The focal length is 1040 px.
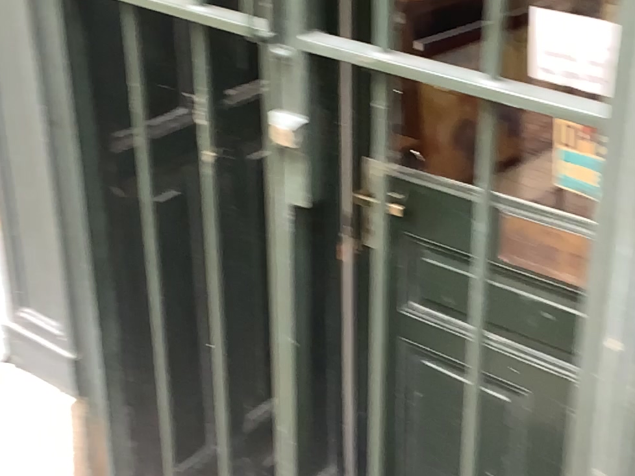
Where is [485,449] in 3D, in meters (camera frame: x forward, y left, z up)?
(2.13, -0.34, -0.43)

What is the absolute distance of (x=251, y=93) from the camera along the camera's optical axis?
6.04 ft

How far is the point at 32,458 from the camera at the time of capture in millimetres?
1836

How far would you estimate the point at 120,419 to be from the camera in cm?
189

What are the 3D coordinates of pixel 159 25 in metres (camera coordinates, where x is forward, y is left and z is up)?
(1.68, 0.26, 0.35)

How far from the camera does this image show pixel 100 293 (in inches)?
67.8

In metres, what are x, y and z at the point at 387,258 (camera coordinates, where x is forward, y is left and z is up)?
(2.11, -0.14, -0.04)

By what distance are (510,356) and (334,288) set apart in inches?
16.3

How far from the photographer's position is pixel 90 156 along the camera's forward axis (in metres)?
1.60

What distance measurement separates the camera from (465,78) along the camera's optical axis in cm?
109

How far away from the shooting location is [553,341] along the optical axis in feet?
6.21

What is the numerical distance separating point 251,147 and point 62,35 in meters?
0.52

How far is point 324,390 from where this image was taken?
92.3 inches

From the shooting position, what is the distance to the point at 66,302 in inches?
65.2
